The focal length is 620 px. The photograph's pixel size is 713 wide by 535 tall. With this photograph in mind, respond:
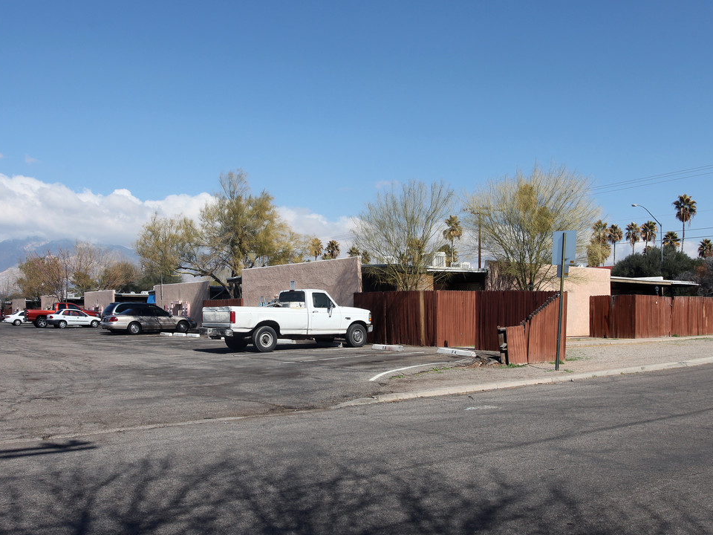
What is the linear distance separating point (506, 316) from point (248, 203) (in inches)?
1129

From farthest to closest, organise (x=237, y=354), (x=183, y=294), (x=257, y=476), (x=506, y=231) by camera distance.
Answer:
(x=183, y=294) > (x=506, y=231) > (x=237, y=354) > (x=257, y=476)

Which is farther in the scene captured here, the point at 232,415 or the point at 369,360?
the point at 369,360

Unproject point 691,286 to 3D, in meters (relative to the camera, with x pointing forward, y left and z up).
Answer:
(45.80, -25.14, -1.42)

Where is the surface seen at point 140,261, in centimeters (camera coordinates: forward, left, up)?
(4705, 1626, 47)

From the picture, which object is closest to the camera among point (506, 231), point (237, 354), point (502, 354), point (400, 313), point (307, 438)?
point (307, 438)

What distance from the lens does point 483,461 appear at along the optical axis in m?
6.22

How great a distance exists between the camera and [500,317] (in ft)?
65.1

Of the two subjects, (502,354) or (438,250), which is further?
(438,250)

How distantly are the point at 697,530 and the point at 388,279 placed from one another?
902 inches

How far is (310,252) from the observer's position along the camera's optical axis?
4757cm

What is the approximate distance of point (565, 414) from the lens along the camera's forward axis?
28.5ft

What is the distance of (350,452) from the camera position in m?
6.68

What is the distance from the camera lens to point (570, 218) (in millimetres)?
26539

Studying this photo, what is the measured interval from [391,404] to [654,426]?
3943 mm

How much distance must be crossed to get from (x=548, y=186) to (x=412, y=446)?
2204cm

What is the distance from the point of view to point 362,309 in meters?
22.0

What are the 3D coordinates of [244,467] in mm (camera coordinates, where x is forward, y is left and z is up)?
(6121, 1100, -1965)

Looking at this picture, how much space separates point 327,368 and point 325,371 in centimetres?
73

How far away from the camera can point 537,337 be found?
617 inches

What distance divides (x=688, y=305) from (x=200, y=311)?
95.7 feet

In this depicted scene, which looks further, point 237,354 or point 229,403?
point 237,354

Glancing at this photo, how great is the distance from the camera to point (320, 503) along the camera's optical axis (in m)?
5.05
